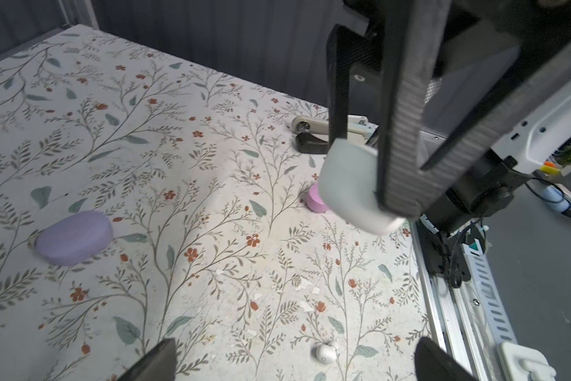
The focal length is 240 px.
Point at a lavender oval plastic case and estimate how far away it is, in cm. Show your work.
Location: (74, 237)
Endpoints: (63, 218), (85, 259)
Apparent size = √((85 - 63)² + (259 - 218)²) = 47 px
Physical size ≈ 4.6 cm
Depth = focal length · physical size / apparent size = 240 · 4.6 / 47 = 23.5 cm
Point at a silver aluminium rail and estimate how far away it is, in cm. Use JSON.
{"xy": [440, 307], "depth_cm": 33.9}
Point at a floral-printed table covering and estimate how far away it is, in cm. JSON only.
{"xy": [174, 148], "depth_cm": 37.3}
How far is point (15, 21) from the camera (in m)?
0.425
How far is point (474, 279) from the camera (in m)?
0.380
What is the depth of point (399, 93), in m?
0.061
